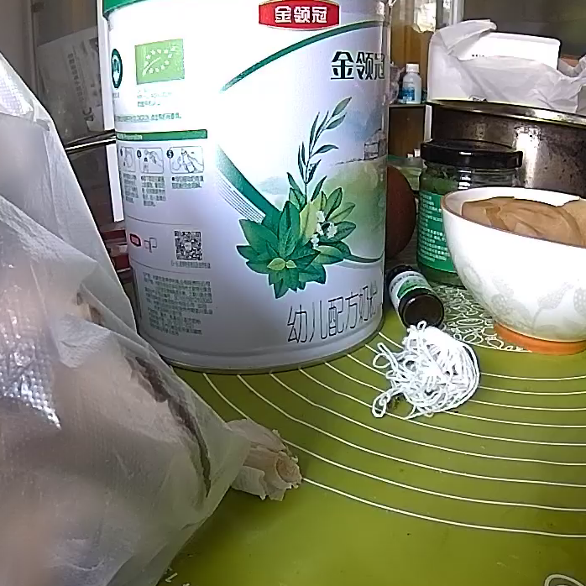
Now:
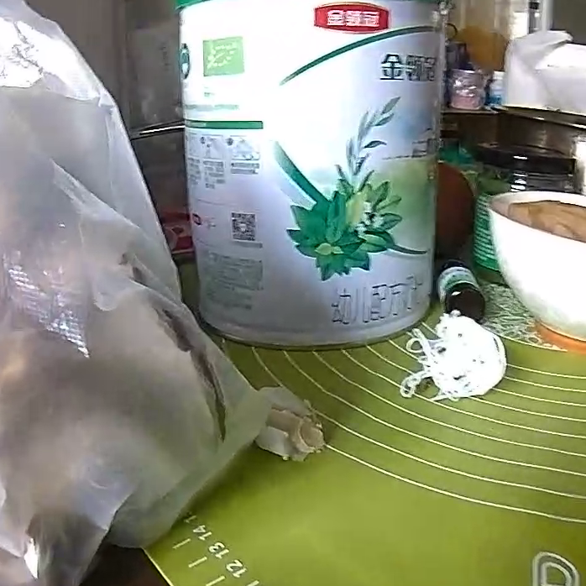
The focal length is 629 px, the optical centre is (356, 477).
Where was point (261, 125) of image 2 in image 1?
[205, 134]
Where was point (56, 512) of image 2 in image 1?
out of view
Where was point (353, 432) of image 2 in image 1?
[329, 462]
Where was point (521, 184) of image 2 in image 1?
[467, 180]
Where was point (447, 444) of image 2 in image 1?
[427, 465]
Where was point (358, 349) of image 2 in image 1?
[316, 368]
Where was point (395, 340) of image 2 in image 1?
[354, 355]
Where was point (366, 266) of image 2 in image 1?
[321, 279]
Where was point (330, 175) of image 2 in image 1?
[280, 185]
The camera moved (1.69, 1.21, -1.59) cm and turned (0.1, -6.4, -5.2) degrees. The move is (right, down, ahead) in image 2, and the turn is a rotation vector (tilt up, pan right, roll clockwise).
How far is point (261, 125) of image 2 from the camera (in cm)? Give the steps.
Match in image 1: (205, 134)
Lens distortion: too large to triangulate
Depth: about 22.8 cm
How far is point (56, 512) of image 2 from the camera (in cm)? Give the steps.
Match in image 1: out of view, so can't triangulate
Depth: about 14.6 cm
